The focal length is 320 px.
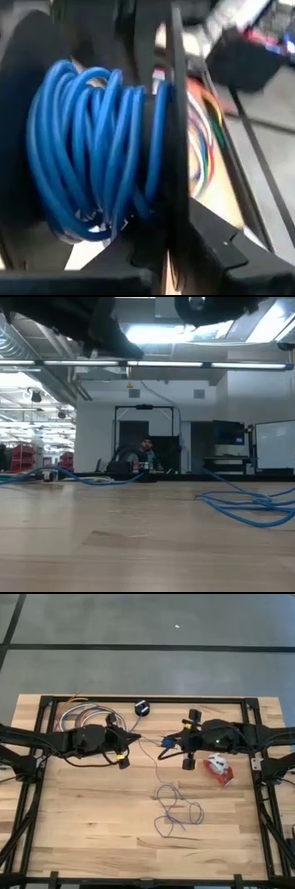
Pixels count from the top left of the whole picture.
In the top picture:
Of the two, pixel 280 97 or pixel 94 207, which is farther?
pixel 280 97

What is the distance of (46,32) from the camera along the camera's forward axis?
110 millimetres

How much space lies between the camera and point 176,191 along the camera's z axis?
79 millimetres

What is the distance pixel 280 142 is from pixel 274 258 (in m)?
2.31

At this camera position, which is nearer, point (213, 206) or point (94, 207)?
point (94, 207)

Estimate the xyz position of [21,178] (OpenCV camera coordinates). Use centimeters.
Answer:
(-3.8, 0.9, 9.4)

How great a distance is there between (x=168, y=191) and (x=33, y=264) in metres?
0.05

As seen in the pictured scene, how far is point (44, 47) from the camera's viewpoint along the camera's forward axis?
110mm

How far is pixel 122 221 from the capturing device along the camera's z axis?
0.09 m

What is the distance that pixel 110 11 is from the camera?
0.653 feet

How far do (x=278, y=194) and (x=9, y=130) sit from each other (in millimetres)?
1948

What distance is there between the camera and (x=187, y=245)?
3.08 inches

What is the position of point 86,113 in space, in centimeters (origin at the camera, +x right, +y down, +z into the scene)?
(-1.9, -1.1, 9.9)

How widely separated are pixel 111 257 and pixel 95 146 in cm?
3.8

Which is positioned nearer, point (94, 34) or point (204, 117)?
point (94, 34)

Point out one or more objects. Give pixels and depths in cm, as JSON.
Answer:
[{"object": "black spool", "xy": [10, 154], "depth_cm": 8.9}]

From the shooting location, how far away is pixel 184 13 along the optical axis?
23.5 cm

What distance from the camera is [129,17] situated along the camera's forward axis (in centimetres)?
20.9
